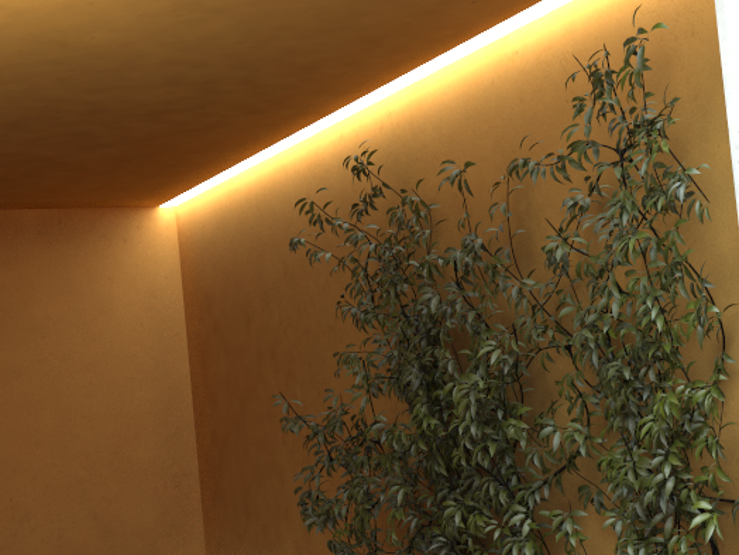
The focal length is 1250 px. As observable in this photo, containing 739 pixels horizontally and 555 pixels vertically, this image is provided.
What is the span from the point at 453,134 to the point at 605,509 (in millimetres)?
1943

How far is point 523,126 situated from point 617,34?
2.16 feet

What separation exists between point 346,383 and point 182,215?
263cm

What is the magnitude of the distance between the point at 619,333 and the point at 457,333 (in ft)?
3.71

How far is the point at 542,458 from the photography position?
193 inches

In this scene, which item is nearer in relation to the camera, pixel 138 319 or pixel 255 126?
pixel 255 126

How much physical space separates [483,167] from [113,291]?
154 inches

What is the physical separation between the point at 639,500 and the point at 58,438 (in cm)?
506

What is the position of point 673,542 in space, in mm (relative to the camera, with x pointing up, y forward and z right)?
(-901, 4321, 1025)

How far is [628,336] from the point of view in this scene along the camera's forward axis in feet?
16.2

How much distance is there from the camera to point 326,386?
7.16m

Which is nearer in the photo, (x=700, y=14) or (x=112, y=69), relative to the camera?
(x=700, y=14)

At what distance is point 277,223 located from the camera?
7648mm

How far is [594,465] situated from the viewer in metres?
5.14

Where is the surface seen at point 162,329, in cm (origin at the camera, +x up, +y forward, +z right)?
(-38, 899, -150)

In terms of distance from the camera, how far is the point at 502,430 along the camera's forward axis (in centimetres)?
514

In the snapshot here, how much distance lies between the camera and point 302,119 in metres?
6.77

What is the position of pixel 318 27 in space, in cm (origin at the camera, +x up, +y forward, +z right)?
(101, 513, -21)

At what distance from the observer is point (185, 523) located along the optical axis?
8884mm

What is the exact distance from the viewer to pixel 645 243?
14.7 ft

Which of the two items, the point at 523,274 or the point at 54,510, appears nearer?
the point at 523,274

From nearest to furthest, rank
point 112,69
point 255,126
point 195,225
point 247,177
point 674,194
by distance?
point 674,194
point 112,69
point 255,126
point 247,177
point 195,225

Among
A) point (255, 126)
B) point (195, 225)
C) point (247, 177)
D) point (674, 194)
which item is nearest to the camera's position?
point (674, 194)
